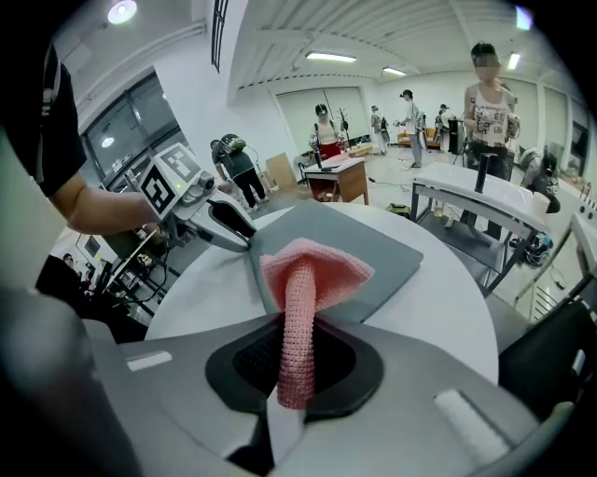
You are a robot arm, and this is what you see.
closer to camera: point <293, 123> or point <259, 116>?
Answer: point <259, 116>
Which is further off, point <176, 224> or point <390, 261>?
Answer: point <176, 224>
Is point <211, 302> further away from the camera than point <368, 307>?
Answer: yes
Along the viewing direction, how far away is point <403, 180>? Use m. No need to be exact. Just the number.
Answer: 2.27
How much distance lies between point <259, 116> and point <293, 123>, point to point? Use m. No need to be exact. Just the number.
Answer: 0.99
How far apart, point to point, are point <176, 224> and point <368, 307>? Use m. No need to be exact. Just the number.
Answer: 0.26
